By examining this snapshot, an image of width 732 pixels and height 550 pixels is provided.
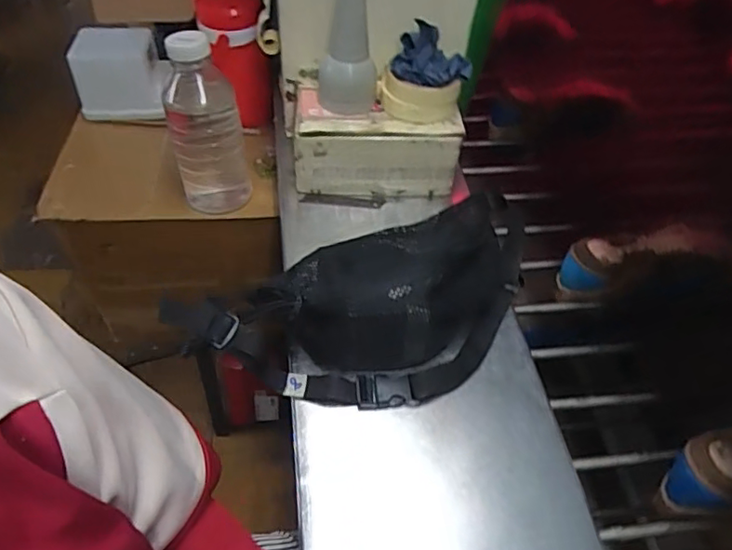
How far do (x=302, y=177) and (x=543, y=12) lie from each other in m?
0.581

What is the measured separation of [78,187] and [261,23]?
0.412m

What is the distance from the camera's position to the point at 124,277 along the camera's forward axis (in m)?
0.859

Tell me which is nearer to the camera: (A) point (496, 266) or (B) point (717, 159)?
(A) point (496, 266)

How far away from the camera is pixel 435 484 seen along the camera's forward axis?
47.1cm

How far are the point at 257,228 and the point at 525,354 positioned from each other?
41.4 centimetres

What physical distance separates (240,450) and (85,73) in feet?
2.720

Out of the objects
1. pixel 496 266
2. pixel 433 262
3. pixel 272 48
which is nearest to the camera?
pixel 433 262

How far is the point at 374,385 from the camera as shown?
0.528 m

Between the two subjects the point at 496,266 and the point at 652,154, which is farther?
the point at 652,154

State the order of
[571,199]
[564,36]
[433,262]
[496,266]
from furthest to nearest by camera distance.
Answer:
[564,36]
[571,199]
[496,266]
[433,262]

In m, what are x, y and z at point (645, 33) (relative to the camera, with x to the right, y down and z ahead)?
(0.498, -0.430, 1.077)

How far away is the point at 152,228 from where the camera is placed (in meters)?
0.804

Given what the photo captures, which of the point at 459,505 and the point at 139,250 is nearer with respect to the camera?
the point at 459,505

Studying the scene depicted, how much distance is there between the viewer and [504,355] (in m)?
0.576

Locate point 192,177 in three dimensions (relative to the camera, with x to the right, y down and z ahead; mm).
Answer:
(-233, -129, 780)

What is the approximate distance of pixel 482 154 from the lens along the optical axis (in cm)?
88.5

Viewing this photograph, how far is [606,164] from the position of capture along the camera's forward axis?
85.9cm

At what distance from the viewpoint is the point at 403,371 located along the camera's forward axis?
545 millimetres

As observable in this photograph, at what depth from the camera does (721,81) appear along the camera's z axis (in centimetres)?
105.5

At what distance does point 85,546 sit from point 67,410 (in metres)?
0.056

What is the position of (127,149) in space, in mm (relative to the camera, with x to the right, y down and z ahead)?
(-380, -199, 932)

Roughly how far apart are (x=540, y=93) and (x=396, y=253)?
0.535 meters
